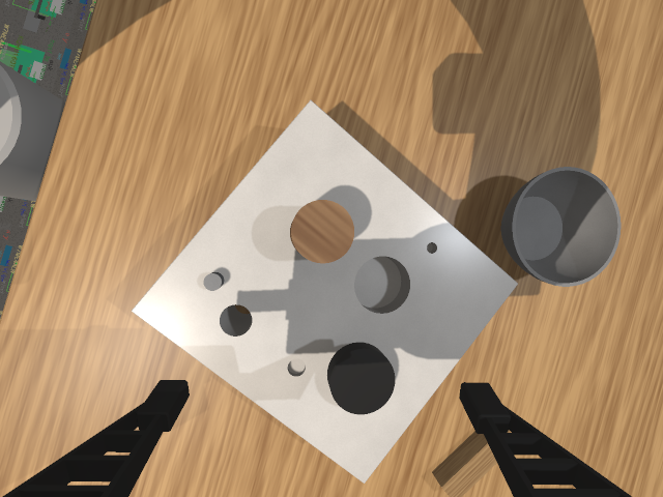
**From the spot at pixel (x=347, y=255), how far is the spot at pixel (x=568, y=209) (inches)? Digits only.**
7

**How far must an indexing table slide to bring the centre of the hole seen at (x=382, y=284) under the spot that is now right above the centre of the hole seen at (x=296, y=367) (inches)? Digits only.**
3

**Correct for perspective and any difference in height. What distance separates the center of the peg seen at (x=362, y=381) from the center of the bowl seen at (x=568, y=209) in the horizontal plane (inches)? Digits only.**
7

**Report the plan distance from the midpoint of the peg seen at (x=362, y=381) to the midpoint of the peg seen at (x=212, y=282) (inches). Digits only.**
4

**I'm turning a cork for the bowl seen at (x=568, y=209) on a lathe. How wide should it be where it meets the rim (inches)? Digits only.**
3

